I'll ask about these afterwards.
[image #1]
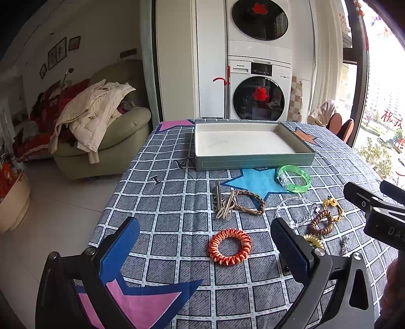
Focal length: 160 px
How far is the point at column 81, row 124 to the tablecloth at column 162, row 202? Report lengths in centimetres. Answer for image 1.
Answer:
98.4
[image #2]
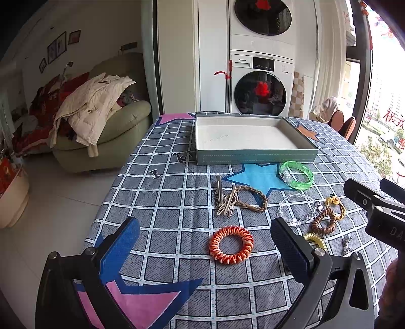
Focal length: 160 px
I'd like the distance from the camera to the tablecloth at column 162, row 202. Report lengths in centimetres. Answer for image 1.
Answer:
25.9
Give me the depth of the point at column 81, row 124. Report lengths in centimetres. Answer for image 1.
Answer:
77.4
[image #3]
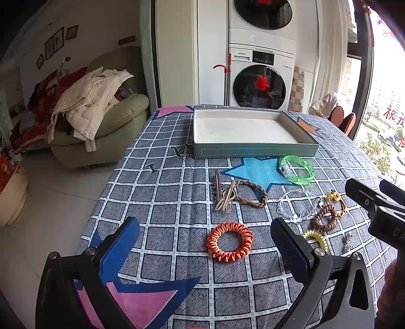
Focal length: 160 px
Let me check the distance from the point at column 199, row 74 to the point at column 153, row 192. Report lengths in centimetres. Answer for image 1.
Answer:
129.7
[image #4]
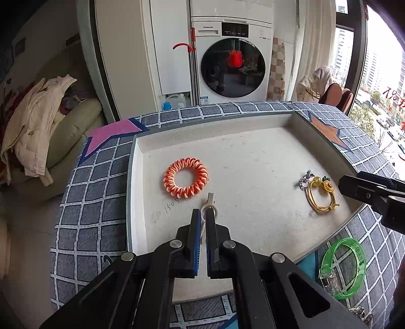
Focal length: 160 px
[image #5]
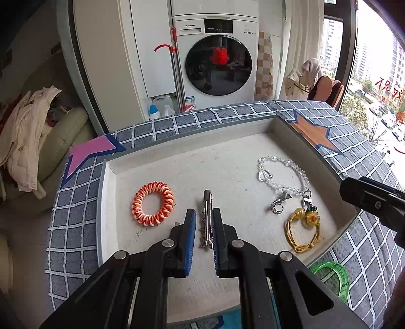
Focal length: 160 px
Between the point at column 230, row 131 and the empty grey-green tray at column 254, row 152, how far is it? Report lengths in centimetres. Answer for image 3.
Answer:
11.3
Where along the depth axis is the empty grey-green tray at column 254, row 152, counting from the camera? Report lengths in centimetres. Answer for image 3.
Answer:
29.7
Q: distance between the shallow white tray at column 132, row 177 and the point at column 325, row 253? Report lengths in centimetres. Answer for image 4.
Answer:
23.6
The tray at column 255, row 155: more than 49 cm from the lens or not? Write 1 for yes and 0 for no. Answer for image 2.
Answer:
0
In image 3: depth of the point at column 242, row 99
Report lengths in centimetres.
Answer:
126.7
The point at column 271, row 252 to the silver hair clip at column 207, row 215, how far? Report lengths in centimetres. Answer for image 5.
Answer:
8.0
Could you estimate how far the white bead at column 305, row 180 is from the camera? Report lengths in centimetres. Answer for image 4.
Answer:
17.8
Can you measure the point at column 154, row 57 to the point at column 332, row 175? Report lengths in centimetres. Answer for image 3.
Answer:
121.7
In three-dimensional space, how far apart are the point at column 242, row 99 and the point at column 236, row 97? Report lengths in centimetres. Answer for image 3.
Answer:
5.6
